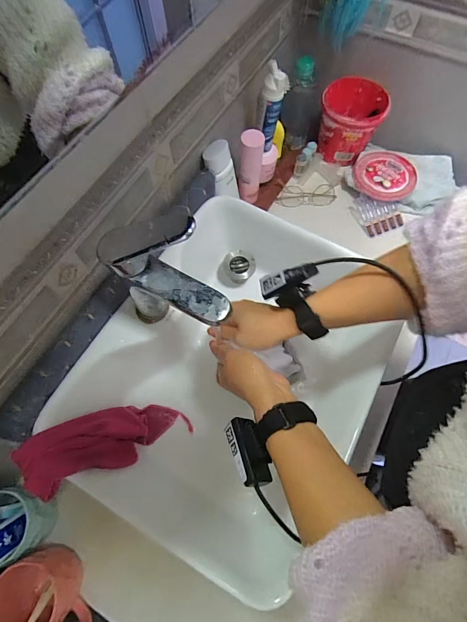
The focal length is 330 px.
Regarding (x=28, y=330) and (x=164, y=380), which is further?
(x=164, y=380)

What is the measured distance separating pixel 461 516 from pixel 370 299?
21.4cm

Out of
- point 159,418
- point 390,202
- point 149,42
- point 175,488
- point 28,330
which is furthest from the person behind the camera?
point 149,42

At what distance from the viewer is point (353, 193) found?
0.712 meters

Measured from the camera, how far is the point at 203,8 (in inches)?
29.79

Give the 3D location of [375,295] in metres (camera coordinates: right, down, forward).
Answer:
(0.153, -0.017, 0.357)

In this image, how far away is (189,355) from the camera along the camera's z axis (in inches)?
22.49

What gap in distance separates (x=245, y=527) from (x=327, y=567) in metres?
0.235

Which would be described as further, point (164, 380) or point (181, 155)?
point (164, 380)

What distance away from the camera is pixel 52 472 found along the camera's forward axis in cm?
38.2

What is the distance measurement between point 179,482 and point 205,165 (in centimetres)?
48.9

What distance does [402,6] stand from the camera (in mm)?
573

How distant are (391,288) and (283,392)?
0.525ft

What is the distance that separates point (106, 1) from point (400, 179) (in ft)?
5.631

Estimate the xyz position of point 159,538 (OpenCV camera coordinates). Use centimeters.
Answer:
(-8.6, 26.5, 38.4)

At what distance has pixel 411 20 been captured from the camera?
58.3 centimetres

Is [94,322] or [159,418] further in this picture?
[159,418]

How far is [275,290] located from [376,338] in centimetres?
19.1

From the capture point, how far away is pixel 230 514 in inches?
17.76

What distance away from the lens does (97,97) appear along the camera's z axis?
395mm

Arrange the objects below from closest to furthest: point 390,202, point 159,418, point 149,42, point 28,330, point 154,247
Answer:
point 154,247 → point 28,330 → point 159,418 → point 390,202 → point 149,42

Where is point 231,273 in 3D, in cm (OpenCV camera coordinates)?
(-0.4, -6.6, 58.0)

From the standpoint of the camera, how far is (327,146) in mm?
732
